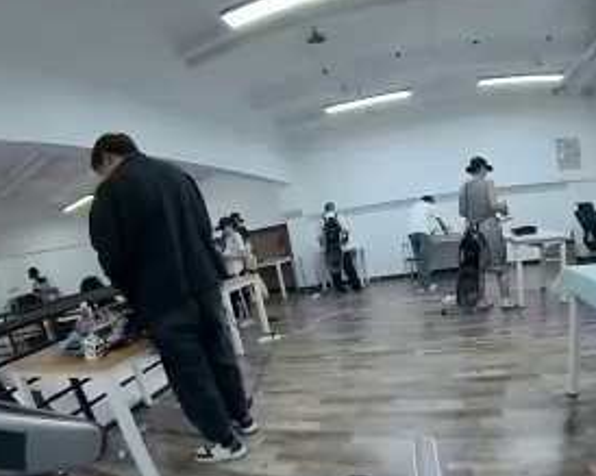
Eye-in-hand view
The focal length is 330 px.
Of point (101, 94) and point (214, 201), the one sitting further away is point (214, 201).
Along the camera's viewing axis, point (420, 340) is 2.72 m out.
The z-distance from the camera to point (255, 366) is 2.88 m.
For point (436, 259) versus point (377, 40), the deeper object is point (436, 259).
